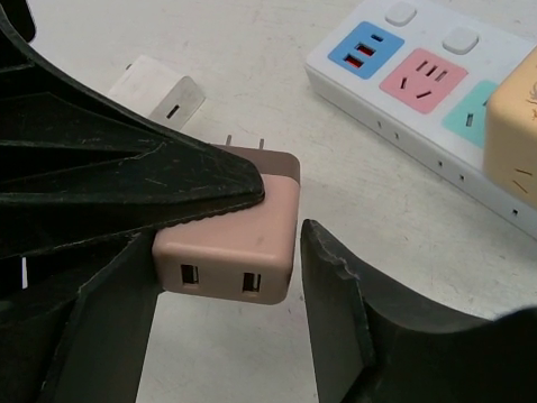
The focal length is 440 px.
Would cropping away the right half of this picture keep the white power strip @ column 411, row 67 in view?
no

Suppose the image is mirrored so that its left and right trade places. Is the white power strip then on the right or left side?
left

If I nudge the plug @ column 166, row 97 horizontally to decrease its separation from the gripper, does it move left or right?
right

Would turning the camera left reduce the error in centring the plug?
yes

